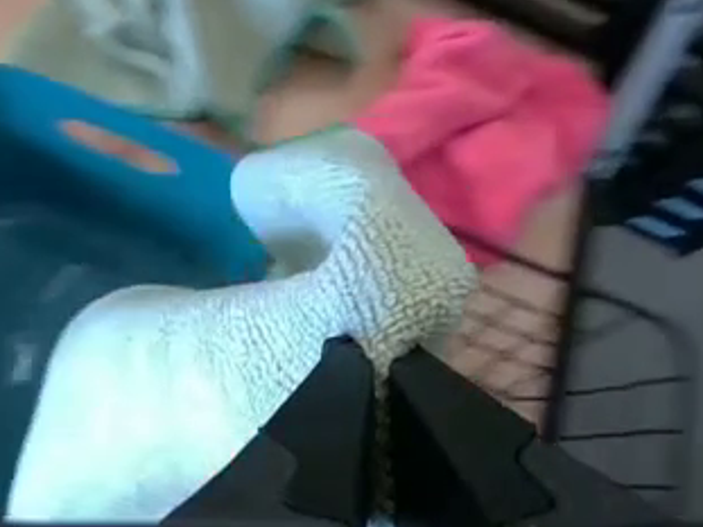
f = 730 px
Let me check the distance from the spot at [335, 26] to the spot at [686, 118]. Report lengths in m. 0.333
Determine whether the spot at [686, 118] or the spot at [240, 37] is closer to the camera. spot at [240, 37]
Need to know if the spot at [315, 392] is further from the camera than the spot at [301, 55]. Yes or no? No
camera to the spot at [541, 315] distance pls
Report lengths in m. 0.515
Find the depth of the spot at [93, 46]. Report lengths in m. 0.473
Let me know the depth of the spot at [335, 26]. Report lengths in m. 0.501
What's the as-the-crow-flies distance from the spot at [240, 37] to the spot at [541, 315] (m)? 0.278
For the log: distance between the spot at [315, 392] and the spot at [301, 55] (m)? 0.472
